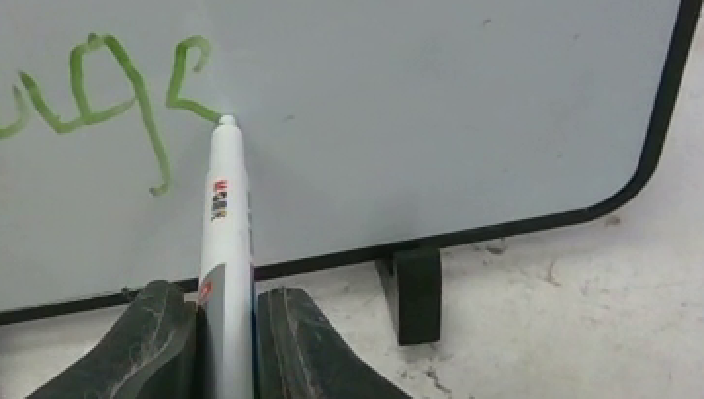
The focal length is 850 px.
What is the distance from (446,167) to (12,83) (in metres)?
0.119

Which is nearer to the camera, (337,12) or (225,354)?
(225,354)

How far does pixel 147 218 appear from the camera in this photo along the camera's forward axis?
233mm

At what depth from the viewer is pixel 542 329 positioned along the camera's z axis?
27.2 cm

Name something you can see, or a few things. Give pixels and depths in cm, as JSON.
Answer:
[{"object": "white marker", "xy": [221, 259], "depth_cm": 15.1}]

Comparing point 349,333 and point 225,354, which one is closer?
point 225,354

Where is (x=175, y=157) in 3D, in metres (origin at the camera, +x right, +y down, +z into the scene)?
(-0.047, -0.011, 0.223)

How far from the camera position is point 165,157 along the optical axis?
0.222m

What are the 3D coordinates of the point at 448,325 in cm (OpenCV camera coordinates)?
(2.9, 3.9, 27.0)

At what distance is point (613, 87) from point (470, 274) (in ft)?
0.249

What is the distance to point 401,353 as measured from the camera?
0.871 feet

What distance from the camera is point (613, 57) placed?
9.11 inches

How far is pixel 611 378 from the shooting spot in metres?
0.265

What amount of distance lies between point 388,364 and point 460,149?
7.1 centimetres

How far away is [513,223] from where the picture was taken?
26.3 cm

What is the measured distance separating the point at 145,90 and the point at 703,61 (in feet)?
0.705

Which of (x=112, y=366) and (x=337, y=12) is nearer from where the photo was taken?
(x=112, y=366)

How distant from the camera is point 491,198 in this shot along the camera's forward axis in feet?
0.835
